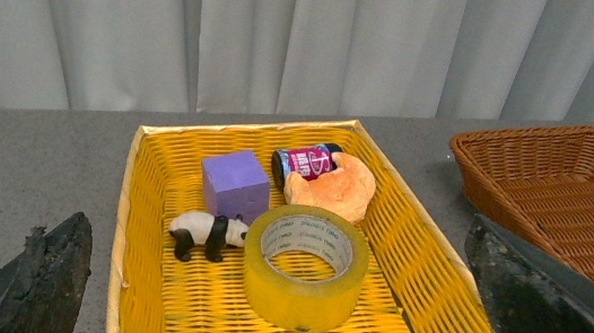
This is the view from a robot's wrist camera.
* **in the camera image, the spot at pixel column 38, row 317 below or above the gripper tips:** below
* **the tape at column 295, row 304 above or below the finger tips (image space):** below
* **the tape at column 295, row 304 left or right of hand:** right
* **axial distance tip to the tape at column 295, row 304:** 17.2 centimetres
